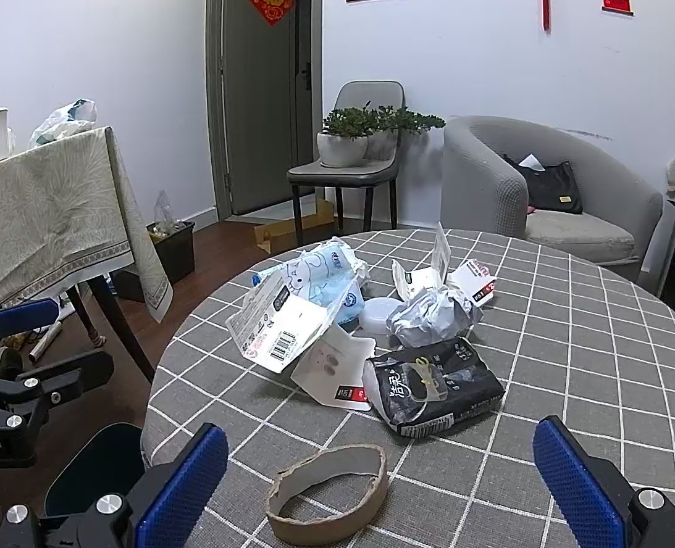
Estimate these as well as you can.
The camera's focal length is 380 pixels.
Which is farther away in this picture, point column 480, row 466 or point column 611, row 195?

Point column 611, row 195, I'd say.

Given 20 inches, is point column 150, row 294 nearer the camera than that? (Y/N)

N

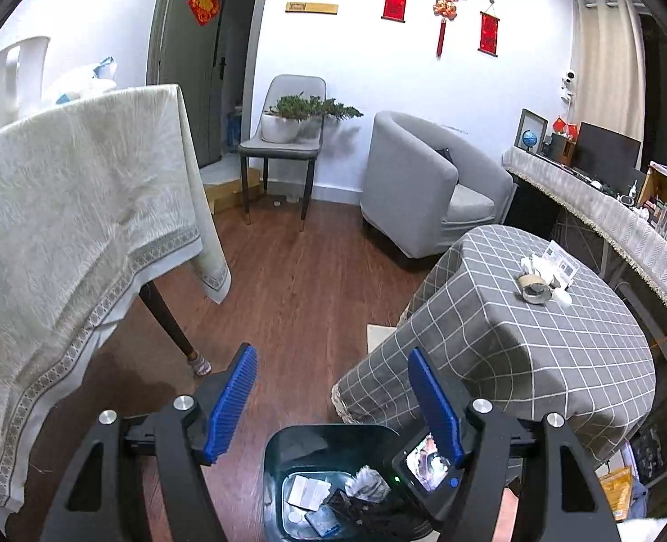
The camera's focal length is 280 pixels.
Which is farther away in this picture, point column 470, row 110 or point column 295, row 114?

Point column 470, row 110, I'd say.

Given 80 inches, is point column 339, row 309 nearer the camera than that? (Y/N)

Y

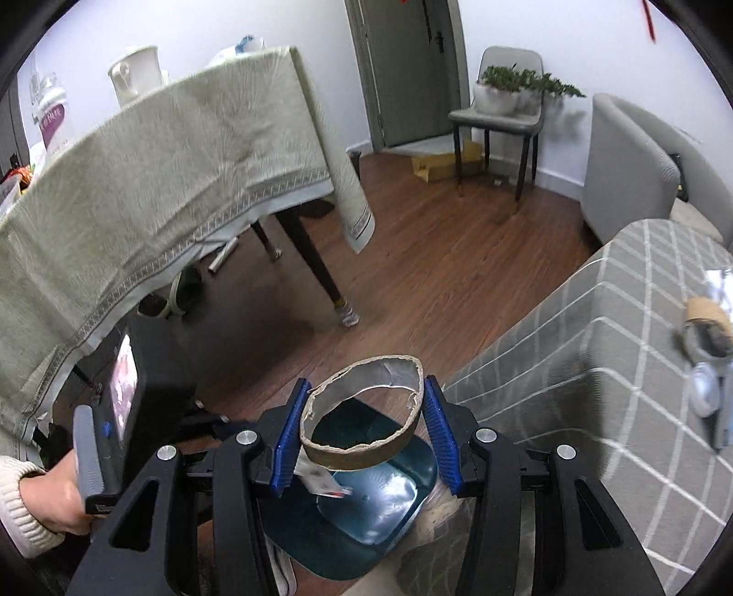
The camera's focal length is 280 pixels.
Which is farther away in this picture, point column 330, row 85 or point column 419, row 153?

Point column 419, row 153, I'd say.

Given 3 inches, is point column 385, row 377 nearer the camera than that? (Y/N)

N

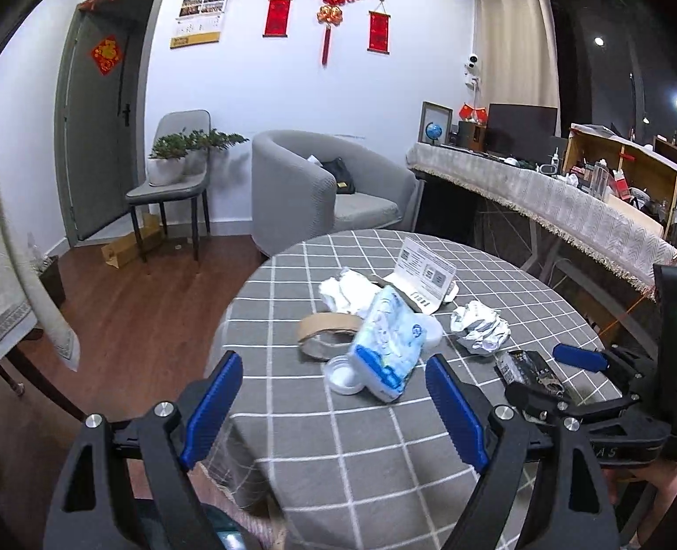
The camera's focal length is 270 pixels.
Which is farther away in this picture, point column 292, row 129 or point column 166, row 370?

Point column 292, row 129, I'd say.

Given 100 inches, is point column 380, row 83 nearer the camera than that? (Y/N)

Y

